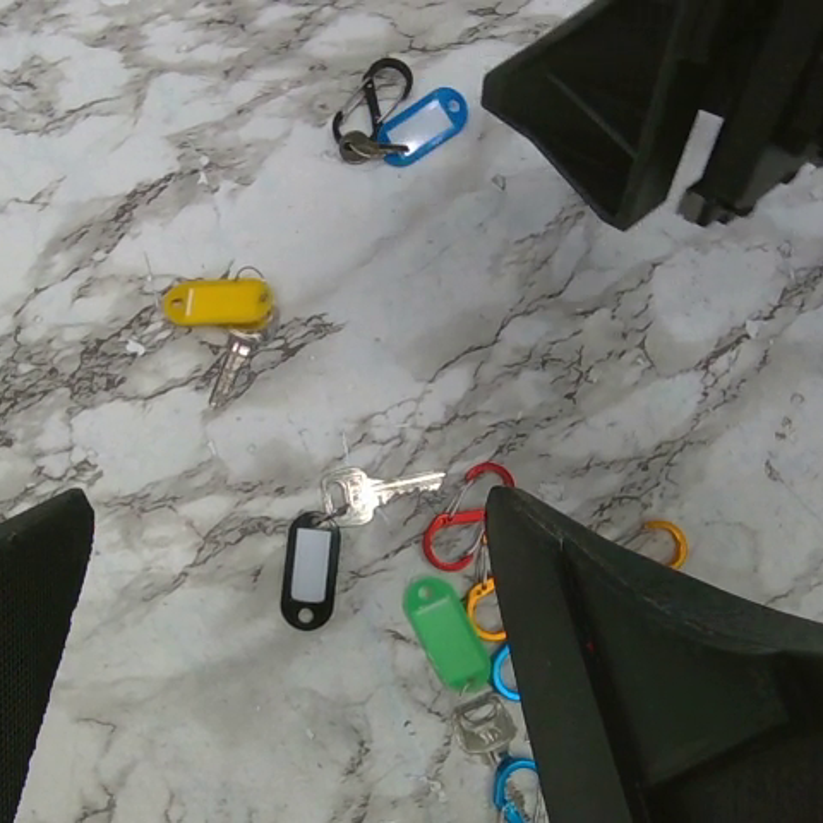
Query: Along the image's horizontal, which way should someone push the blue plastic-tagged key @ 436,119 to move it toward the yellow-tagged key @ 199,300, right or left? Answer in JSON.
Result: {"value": "left"}
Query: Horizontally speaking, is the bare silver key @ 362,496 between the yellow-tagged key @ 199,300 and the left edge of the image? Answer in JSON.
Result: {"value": "no"}
